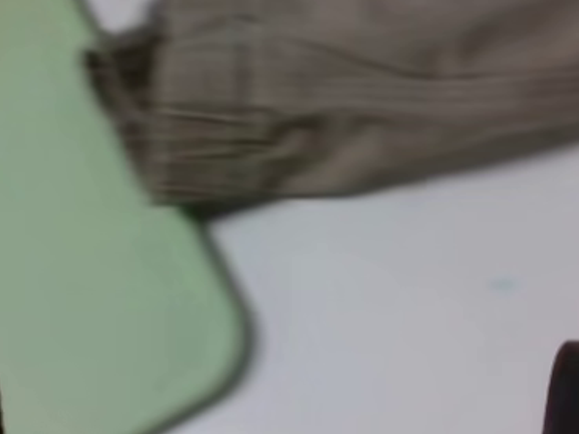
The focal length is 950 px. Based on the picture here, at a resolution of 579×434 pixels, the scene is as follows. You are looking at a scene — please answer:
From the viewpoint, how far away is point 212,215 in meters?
0.484

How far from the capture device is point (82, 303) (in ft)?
1.546

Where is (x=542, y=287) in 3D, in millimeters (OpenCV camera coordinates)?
(114, 32, 444)

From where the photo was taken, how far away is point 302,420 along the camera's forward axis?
1.436 feet

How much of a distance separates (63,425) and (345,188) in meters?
0.177

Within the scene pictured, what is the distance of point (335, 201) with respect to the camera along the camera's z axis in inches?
18.76

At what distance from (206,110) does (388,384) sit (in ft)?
0.488

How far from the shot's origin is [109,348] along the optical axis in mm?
459

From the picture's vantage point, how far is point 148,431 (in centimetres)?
44.2

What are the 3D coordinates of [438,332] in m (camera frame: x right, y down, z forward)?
(0.067, 0.053, 0.443)

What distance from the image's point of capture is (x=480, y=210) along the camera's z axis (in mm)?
463

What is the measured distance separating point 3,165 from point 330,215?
0.181 metres

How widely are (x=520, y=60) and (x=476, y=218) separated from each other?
7.9cm

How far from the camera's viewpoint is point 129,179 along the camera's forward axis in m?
0.495

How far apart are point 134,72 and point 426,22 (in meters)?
0.151

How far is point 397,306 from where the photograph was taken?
1.480 feet

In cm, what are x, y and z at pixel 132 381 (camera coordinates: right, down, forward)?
(-7.4, 7.8, 45.1)

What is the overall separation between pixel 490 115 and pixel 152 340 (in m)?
0.189
